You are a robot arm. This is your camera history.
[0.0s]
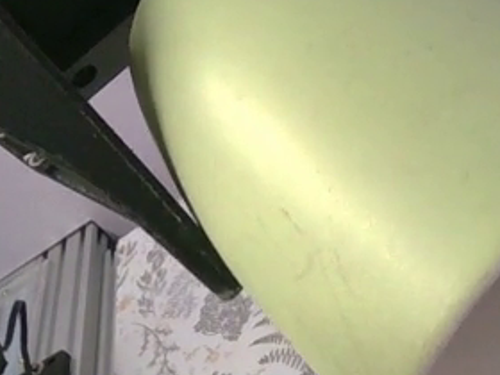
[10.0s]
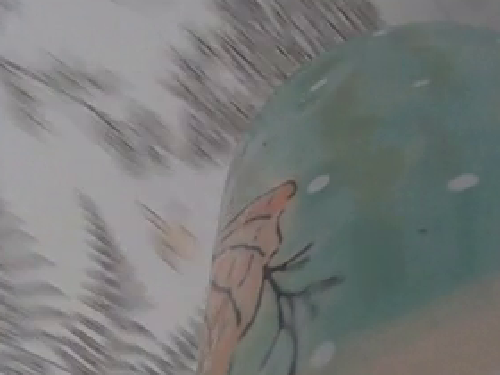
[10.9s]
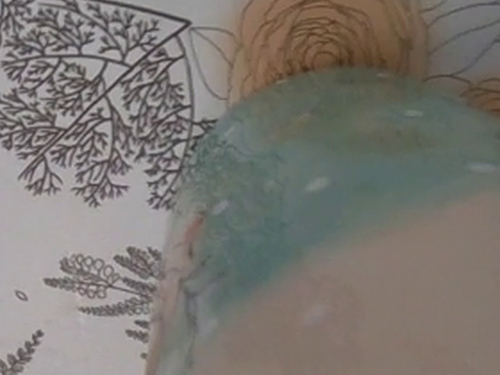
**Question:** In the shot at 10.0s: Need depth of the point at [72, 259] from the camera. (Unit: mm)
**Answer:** Around 207 mm.

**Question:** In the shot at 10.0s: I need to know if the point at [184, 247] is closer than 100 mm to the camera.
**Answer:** No

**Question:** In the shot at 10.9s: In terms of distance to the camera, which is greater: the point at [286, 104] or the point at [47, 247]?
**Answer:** The point at [47, 247] is further.

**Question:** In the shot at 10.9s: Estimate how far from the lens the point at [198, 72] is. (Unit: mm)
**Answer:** 157 mm from the camera.

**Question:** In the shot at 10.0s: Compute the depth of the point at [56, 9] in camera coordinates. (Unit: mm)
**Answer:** Looks like 188 mm.

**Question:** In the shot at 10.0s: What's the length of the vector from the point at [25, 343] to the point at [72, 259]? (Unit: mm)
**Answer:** Looks like 30 mm.

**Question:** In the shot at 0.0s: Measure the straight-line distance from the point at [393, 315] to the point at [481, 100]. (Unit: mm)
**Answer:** I get 32 mm.

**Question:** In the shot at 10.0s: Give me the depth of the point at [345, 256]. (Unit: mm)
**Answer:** About 74 mm from the camera.

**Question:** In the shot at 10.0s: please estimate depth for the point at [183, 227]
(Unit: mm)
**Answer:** That's 205 mm.

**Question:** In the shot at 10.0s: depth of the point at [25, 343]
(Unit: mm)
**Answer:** The camera is 214 mm from the point at [25, 343].

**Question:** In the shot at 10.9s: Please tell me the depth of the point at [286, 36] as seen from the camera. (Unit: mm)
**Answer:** 156 mm.

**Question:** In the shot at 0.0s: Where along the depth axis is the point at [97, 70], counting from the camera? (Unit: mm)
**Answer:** The camera is 190 mm from the point at [97, 70].

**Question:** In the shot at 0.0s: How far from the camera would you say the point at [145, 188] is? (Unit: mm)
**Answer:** Its depth is about 151 mm.

